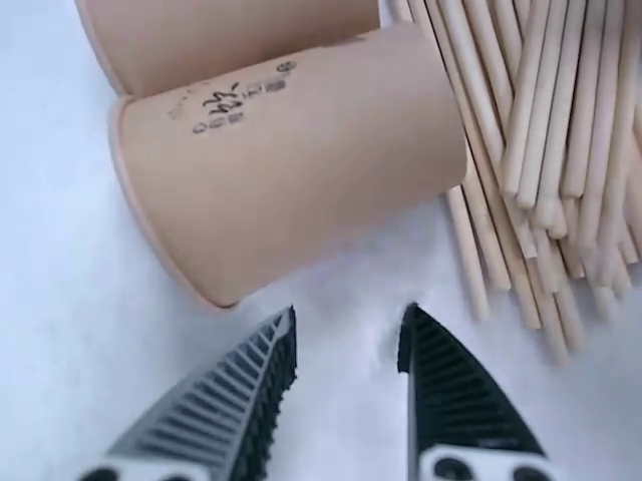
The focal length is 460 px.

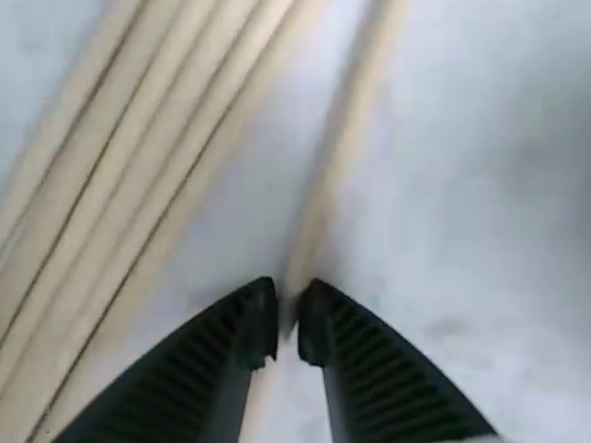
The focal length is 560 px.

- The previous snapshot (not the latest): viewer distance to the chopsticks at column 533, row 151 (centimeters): 12.7
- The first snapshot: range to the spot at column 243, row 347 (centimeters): 11.4
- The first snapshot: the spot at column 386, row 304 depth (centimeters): 14.9
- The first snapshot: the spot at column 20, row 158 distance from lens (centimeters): 19.0
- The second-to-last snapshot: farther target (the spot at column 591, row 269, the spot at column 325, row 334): spot at column 325, row 334
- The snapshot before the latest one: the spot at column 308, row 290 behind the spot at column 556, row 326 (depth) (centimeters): 2.4
